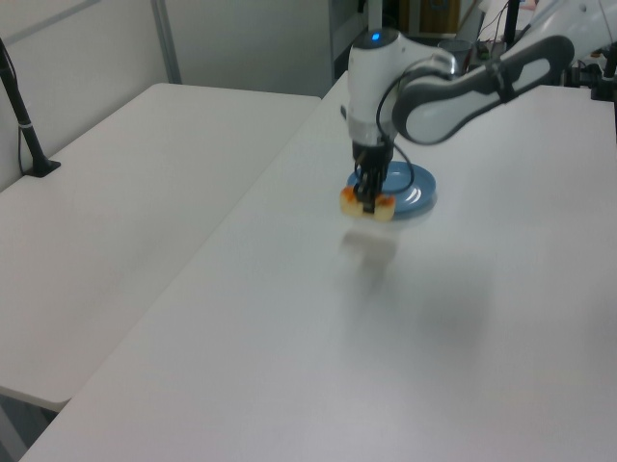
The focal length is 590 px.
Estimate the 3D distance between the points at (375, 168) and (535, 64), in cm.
32.6
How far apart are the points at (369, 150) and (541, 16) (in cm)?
33.4
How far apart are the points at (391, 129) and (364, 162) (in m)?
0.079
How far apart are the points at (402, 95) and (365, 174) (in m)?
0.204
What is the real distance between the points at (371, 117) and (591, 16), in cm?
34.0
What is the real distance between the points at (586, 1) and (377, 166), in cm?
40.3
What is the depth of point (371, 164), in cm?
102.7
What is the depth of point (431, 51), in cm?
91.7
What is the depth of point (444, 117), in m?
0.842
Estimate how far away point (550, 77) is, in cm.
81.1
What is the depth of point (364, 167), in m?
1.036
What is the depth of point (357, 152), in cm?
102.8
